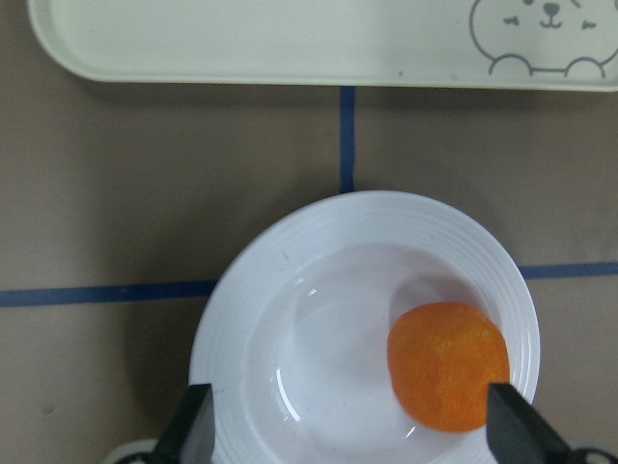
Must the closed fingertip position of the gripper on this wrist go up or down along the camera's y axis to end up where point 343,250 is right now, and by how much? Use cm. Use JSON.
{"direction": "up", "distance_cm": 4.7}

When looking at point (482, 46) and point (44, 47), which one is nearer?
point (44, 47)

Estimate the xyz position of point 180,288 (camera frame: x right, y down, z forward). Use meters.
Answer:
(-0.082, 0.034, 0.280)

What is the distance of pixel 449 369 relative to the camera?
9.74 inches

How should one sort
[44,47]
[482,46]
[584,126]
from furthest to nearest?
[584,126] > [482,46] > [44,47]

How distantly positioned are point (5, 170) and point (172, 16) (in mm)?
129

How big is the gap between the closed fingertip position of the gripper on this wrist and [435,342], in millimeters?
107

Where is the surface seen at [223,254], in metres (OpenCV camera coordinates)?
(-0.056, 0.013, 0.282)

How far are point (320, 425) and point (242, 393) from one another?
0.064 meters

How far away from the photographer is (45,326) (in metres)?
0.271

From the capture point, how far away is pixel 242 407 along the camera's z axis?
0.270 metres

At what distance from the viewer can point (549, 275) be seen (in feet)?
1.070

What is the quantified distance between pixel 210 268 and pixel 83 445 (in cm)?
14.1

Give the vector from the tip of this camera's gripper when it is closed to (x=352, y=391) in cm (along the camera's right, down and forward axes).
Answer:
(1.6, 5.1, 14.6)

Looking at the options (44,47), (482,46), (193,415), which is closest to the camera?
(193,415)

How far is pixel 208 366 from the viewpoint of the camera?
25.7cm

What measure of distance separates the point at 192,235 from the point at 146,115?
0.075 m

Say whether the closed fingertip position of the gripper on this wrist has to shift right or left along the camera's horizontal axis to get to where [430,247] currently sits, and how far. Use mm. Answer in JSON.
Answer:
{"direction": "right", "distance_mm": 61}

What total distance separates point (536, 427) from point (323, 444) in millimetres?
210

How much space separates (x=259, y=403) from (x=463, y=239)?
0.162 m

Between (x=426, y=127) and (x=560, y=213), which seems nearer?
(x=426, y=127)

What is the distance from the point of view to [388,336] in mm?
286

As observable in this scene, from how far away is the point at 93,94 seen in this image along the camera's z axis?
0.255 meters

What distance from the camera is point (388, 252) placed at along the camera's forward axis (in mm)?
279

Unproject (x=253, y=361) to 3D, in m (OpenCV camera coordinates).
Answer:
(-0.035, 0.077, 0.271)

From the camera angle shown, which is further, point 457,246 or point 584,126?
point 584,126

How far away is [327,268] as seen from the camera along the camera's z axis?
0.274m
